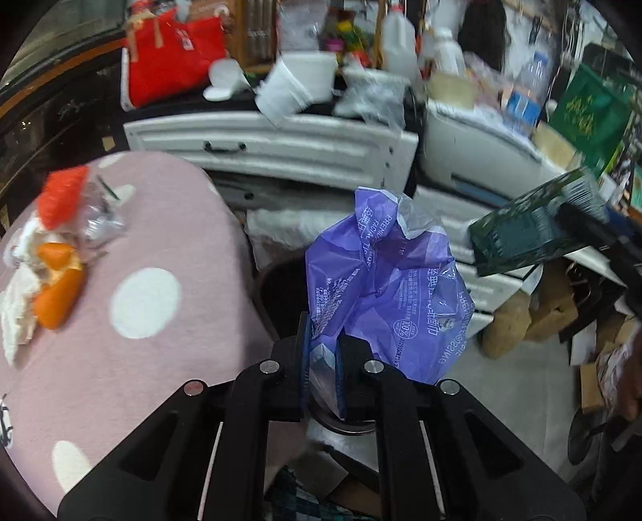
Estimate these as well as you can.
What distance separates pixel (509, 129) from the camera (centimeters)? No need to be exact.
The depth is 32 cm.
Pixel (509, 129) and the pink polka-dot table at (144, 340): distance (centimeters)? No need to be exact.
Close to 61 cm.
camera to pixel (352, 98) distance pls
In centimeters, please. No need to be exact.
The camera is 35 cm from pixel (352, 98).
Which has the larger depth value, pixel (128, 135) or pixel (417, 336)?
Pixel (128, 135) lies farther out.
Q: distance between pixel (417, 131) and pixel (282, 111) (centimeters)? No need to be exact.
It's about 25 cm.
